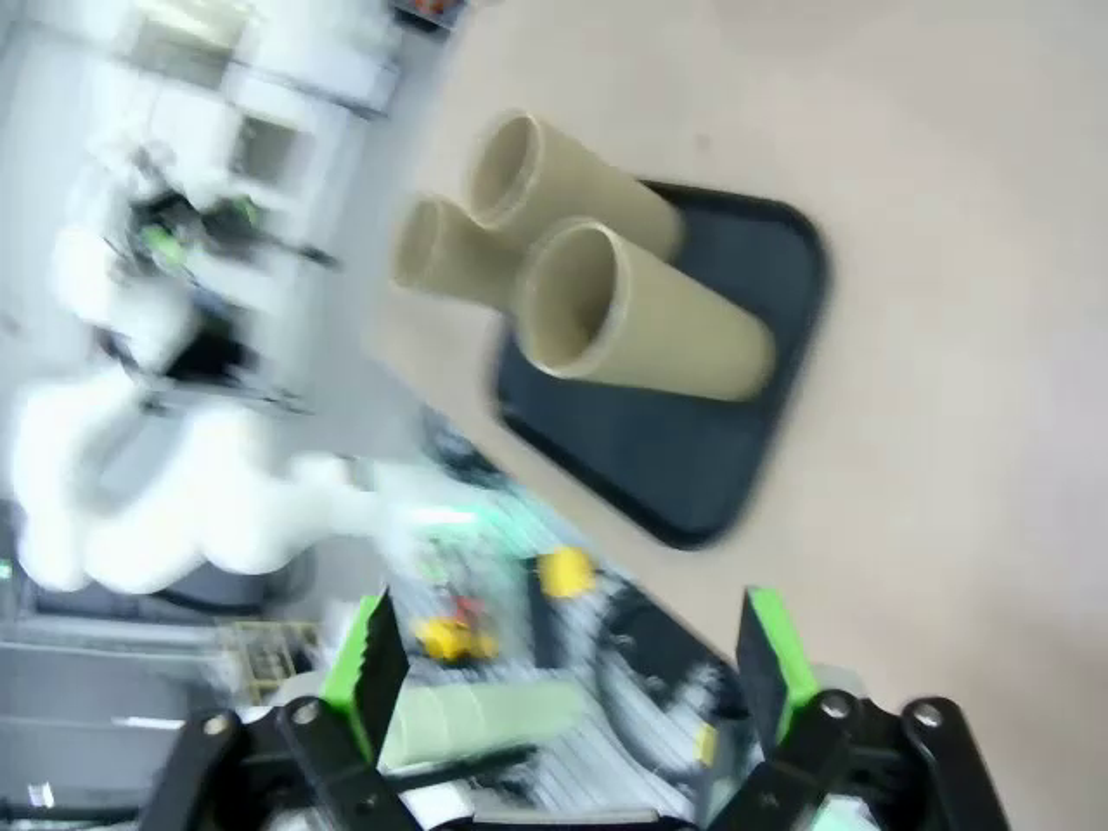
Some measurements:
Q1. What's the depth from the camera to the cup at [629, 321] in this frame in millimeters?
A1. 314 mm

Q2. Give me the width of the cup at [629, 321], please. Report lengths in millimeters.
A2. 74 mm

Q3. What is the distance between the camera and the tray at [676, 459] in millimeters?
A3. 472 mm

